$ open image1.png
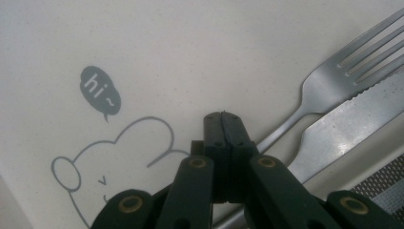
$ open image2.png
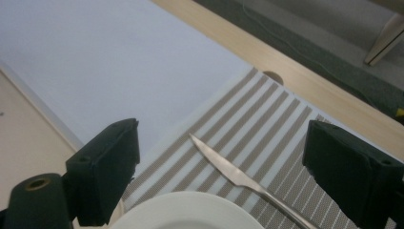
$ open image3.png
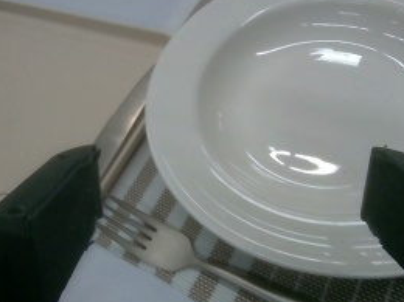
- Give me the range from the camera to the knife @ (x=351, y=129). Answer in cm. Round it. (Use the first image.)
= 10
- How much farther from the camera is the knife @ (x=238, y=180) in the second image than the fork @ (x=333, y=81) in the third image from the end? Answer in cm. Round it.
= 17
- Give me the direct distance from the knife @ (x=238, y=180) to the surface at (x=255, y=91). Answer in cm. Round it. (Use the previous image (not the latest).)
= 15
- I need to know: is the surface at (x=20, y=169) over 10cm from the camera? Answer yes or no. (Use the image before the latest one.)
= yes
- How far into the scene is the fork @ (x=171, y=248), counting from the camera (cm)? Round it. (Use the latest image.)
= 19
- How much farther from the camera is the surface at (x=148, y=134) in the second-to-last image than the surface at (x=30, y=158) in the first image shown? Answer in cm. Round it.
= 18
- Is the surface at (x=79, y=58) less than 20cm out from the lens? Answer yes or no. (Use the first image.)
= yes
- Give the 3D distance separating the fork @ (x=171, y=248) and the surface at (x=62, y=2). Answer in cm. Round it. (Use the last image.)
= 29
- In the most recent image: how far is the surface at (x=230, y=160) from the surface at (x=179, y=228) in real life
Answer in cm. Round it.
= 5
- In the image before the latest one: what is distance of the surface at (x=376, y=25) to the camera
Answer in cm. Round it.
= 136
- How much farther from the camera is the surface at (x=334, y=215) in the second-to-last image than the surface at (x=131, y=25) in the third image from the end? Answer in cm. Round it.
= 15
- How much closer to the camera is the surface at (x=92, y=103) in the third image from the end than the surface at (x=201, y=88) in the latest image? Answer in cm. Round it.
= 9
